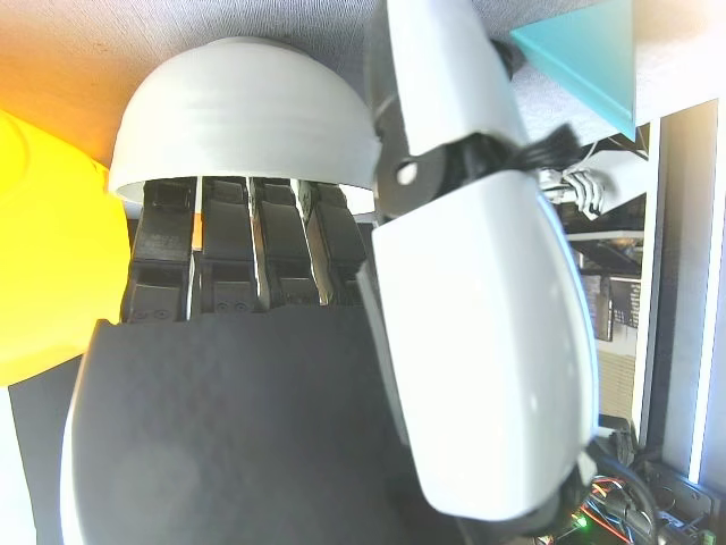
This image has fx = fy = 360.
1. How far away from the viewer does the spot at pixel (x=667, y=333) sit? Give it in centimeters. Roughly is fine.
Around 42 cm.
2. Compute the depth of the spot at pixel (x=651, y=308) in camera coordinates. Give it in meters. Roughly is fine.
0.44 m, roughly.
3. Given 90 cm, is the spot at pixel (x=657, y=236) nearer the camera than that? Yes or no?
Yes.
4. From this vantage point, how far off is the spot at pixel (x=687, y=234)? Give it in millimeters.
Its depth is about 402 mm.
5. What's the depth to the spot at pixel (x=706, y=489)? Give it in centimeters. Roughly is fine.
I'd estimate 37 cm.
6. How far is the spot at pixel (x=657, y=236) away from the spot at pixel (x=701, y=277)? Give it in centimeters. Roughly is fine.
Best guess: 8 cm.
